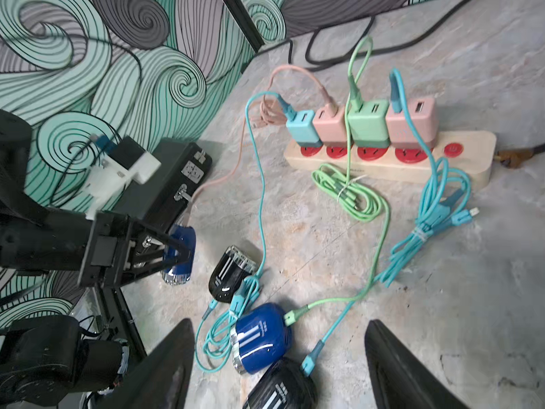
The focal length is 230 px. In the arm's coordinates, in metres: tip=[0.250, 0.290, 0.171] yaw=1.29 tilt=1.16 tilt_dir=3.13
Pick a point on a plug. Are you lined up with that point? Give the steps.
Plug: pixel (367, 120)
Where the gripper would land if lowered vertically: (371, 359)
Offset right in the image ≈ 0.056 m
Offset up in the image ≈ 0.198 m
Image right, in the arm's axes = (cos(yaw), sin(yaw)) = (cos(1.29), sin(1.29)) = (0.277, 0.961)
Image up, in the arm's axes = (-sin(yaw), cos(yaw)) = (-0.961, 0.277)
Move = offset right · image right + offset up · image up = 0.056 · (0.277, 0.961) + 0.198 · (-0.961, 0.277) = (-0.175, 0.109) m
Target = tip + move = (0.250, 0.290) + (-0.175, 0.109) = (0.075, 0.399) m
Distance to move = √((-0.175)² + 0.109²) = 0.206 m
Lined up (within 0.02 m)? 0.206 ≥ 0.02, so no
